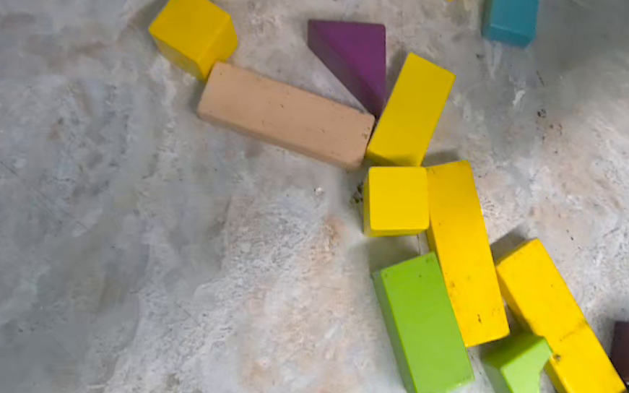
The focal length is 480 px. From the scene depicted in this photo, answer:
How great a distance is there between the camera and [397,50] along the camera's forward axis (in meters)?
0.285

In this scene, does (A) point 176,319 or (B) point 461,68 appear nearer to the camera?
(A) point 176,319

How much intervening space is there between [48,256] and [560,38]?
311 mm

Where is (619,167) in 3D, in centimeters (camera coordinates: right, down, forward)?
(18.8, -1.7, 27.2)

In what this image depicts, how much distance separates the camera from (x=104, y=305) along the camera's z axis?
0.858ft

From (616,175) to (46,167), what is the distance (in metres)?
0.318

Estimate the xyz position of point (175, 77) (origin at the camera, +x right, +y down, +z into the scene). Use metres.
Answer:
(-0.073, -0.062, 0.281)

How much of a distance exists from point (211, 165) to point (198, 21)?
7.0 cm

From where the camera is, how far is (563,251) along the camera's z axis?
0.866ft

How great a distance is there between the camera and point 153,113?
278mm

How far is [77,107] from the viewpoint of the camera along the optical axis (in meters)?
0.278

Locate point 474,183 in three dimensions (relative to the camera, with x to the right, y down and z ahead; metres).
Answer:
(0.088, -0.006, 0.255)

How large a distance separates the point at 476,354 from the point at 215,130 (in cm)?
18.1

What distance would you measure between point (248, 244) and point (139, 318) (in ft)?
0.200

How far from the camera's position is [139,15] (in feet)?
0.942

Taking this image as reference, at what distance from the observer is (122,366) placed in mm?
257

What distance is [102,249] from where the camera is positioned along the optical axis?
0.266 m

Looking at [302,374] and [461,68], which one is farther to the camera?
[461,68]

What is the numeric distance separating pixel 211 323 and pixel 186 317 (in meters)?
0.013

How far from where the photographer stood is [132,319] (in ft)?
0.854

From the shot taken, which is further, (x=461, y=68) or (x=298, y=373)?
(x=461, y=68)
